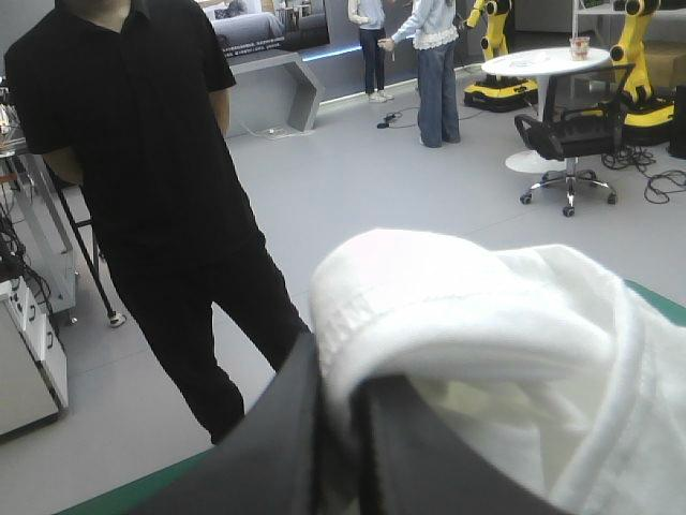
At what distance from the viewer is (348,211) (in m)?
3.512

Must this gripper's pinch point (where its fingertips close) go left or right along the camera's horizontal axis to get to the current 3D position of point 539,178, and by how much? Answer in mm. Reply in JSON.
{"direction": "right", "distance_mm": 1298}

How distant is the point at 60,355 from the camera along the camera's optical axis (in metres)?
2.407

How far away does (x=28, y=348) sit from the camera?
2.046 m

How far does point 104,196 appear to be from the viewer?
47.01 inches

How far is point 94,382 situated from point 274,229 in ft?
4.771

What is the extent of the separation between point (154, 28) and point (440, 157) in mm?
3258

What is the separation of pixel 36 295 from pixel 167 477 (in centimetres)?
194.8

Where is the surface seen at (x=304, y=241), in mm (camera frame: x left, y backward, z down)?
(203, -3223, 67)

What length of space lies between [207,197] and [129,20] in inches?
16.09

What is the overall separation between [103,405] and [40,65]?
1.609m

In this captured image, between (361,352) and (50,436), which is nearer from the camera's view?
(361,352)

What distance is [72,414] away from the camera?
219.6 centimetres

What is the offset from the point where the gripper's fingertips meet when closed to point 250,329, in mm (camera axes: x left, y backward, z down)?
(253, -1395, 252)

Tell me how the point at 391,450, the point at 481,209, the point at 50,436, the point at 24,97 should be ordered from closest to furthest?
1. the point at 391,450
2. the point at 24,97
3. the point at 50,436
4. the point at 481,209

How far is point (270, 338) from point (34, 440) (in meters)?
1.248

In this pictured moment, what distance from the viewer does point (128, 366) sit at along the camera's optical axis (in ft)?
7.984

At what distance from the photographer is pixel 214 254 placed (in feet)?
4.344

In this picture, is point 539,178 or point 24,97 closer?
point 24,97

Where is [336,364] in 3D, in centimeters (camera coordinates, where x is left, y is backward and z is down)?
(0.0, -9.5, 2.4)

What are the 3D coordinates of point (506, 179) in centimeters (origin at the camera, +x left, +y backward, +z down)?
(-111.4, -352.0, -34.0)

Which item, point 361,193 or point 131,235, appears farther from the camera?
point 361,193

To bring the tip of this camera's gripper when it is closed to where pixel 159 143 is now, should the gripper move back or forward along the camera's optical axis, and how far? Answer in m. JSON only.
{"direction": "forward", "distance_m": 1.042}

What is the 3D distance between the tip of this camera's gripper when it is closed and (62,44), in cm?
116.2

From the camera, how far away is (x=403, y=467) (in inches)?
2.70

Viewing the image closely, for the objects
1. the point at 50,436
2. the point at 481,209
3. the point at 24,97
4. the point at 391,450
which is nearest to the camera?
the point at 391,450

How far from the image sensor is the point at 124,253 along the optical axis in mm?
1261
